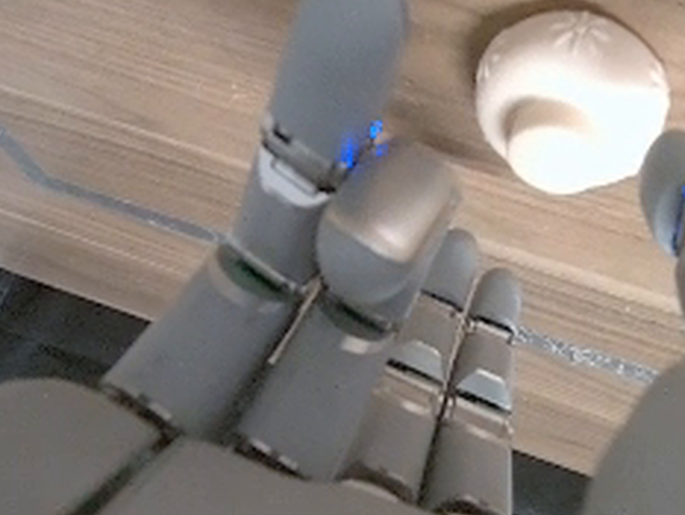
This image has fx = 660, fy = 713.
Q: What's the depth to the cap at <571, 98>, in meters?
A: Roughly 0.16 meters from the viewpoint.
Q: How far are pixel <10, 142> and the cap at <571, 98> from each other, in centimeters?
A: ~32 centimeters
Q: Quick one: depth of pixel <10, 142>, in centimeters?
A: 38 centimeters from the camera.
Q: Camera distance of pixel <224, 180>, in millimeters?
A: 314 millimeters.
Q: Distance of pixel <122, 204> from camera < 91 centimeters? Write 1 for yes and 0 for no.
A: 1
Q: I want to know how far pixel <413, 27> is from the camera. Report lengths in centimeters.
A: Depth: 18 centimeters.
